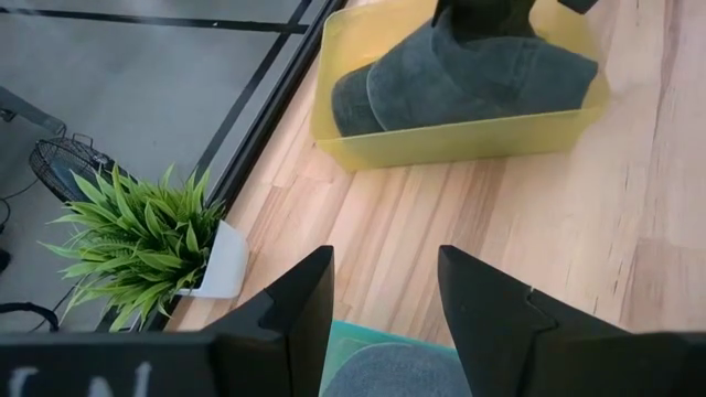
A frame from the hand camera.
1. Where is the small potted plant at (x=132, y=243) left-right relative to the gripper fingers, and how far?
[A] right by 17 centimeters [B] left by 17 centimeters
B
2. What distance separates the small potted plant at (x=132, y=243) from the camera?
[A] 26 centimeters [B] 52 centimeters
A
